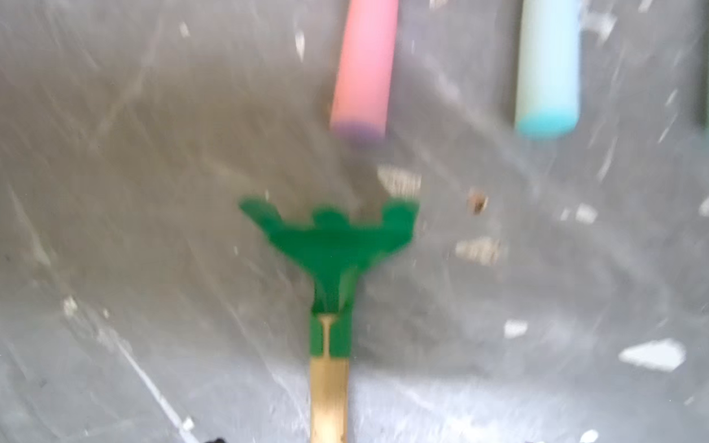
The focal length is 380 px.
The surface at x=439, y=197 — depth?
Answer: Depth: 179mm.
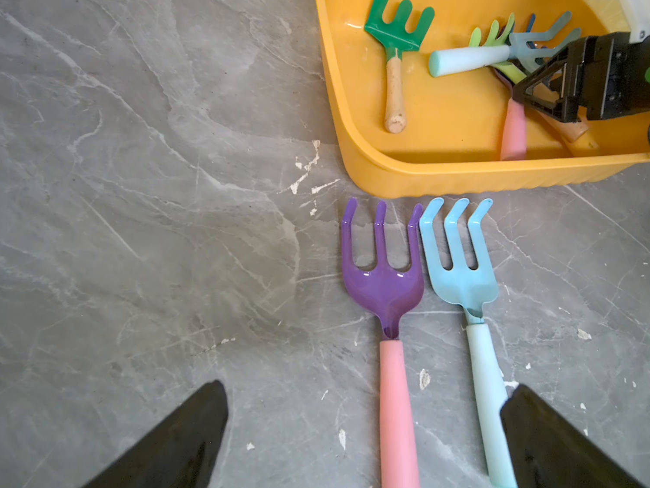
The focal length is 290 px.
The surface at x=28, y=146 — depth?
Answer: Depth: 248mm.
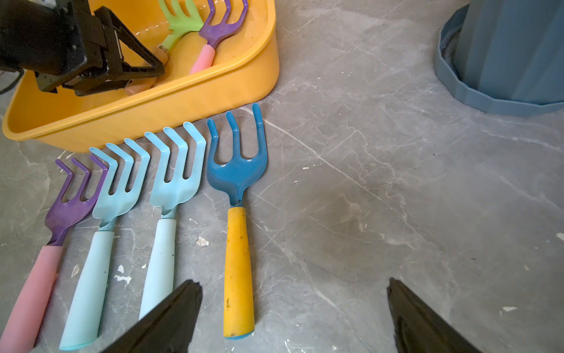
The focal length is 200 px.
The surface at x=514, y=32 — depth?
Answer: Depth: 138mm.
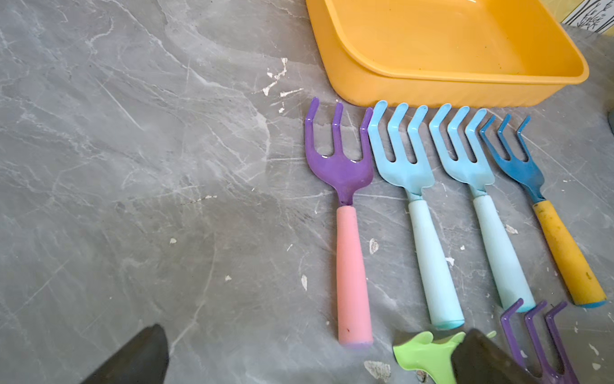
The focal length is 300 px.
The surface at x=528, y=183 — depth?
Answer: Depth: 353mm.
